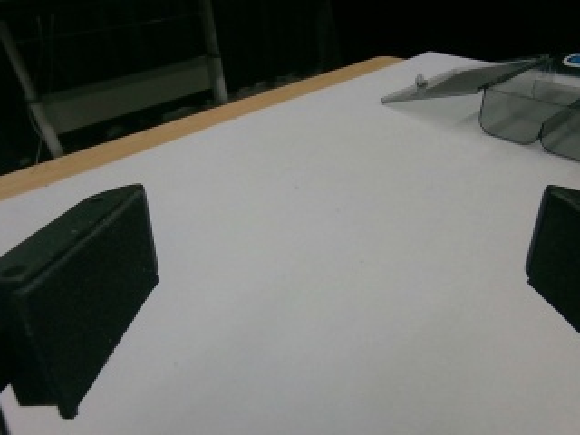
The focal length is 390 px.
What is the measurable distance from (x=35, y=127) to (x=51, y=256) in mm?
1997

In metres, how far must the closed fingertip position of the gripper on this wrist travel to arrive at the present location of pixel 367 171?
0.251

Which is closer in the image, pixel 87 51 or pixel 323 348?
pixel 323 348

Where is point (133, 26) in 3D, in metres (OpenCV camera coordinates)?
(-0.748, -0.917, 1.924)

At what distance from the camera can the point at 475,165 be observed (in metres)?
0.342

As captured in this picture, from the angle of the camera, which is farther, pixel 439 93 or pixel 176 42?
pixel 176 42

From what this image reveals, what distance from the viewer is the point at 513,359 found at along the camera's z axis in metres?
0.186

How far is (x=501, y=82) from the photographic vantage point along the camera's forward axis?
1.283 feet

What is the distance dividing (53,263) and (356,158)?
1.077ft

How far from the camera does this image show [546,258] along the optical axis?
0.089 meters

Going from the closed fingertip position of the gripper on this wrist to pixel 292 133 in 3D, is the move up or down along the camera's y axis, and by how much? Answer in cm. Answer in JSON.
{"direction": "up", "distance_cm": 8.7}

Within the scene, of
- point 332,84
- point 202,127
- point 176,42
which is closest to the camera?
point 202,127

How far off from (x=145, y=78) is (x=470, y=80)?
5.500ft

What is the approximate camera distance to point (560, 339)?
0.629 feet

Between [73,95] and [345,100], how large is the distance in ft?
5.120

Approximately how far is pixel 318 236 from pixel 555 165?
22.9cm

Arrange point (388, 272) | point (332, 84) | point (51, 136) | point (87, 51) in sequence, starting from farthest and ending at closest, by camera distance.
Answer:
point (87, 51) → point (51, 136) → point (332, 84) → point (388, 272)

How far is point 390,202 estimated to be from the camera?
30.7 centimetres

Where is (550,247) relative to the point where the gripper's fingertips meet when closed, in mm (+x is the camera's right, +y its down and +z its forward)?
(49, 11, -20)

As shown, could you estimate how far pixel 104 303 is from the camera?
2.92 inches

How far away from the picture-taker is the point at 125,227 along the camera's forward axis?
0.265 ft

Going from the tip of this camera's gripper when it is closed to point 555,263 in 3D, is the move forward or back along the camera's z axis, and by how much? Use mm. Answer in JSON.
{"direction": "back", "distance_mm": 21}

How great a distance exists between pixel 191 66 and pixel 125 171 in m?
1.682

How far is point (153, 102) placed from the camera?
1.877 metres

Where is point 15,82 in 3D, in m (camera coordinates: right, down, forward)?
(-1.109, -0.547, 1.652)

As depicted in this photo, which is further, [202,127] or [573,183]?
[202,127]

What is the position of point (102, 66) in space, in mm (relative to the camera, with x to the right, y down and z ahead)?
(-891, -722, 1924)
